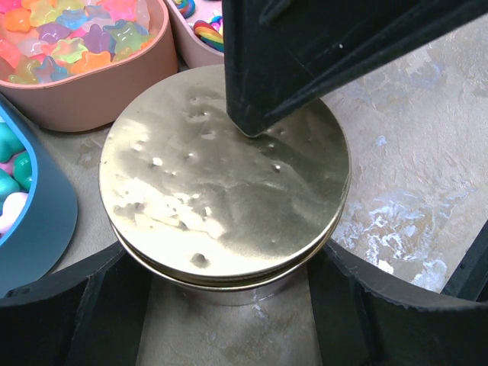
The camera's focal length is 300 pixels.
How far is the fingertip position from the pink tray at column 195, row 52? [inches] Answer in JSON.
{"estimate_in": 4.0}
Find: distance between gripper tips and the round gold lid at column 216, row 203. [inches] Answer in JSON.
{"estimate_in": 2.5}
